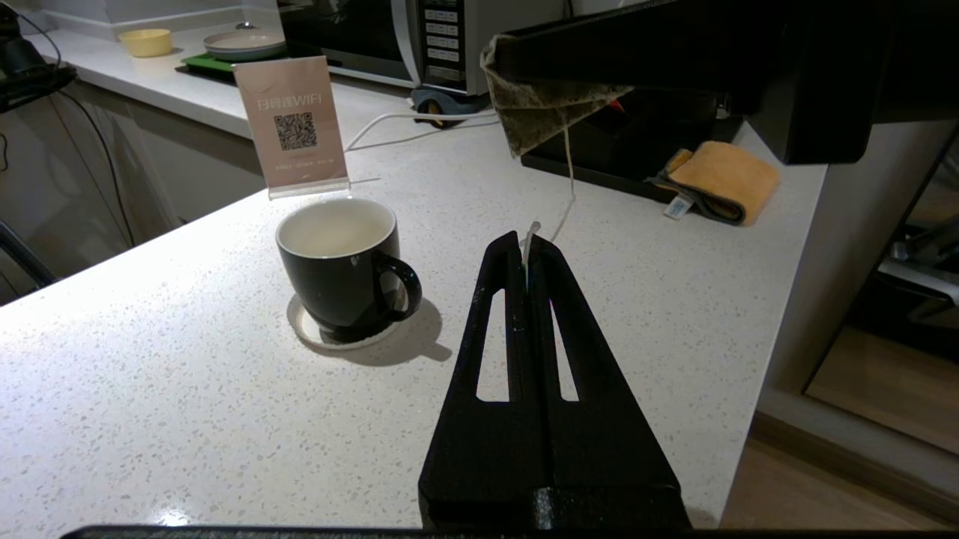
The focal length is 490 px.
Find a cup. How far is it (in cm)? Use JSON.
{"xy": [337, 276], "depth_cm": 35.2}
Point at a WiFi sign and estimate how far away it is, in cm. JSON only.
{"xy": [293, 124], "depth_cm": 57.3}
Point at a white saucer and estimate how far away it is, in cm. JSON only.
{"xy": [308, 333], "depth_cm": 41.6}
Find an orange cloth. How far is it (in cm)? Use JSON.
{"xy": [724, 180], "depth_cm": 57.0}
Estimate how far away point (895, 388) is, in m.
1.389
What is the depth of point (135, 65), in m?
1.136
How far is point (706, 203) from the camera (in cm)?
55.5
